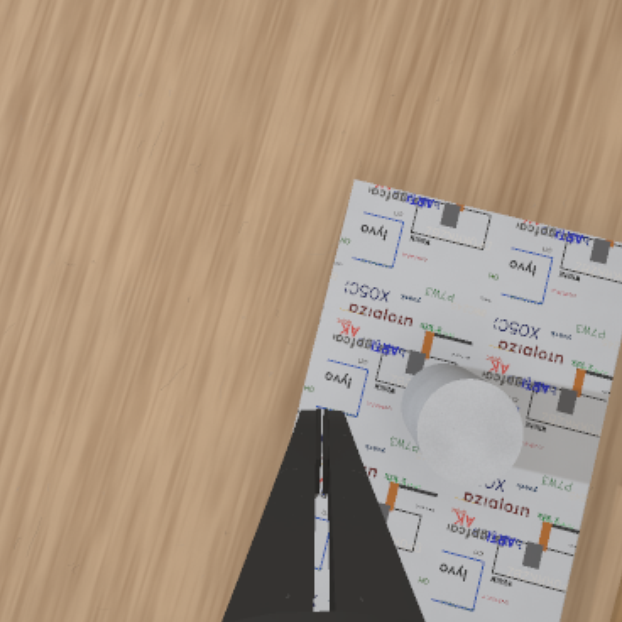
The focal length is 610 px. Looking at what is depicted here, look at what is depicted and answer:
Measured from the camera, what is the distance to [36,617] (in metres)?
0.345

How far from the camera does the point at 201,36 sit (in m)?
0.332

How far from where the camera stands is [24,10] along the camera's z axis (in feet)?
1.098

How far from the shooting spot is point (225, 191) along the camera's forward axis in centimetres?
33.4

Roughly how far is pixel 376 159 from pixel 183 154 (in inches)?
4.22

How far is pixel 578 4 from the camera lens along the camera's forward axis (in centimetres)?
32.5

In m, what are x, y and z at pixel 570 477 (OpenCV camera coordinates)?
(0.132, 0.084, 0.321)

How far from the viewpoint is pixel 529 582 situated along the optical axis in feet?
1.060

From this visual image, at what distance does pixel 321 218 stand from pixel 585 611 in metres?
0.249

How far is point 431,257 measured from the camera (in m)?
0.319

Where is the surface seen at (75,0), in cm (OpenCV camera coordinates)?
(-13.4, -17.7, 33.4)

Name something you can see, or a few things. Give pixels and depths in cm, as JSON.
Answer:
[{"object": "cylinder", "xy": [462, 425], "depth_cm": 26.4}, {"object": "book", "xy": [506, 332], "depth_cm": 31.9}]

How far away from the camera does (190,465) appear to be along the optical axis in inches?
13.38
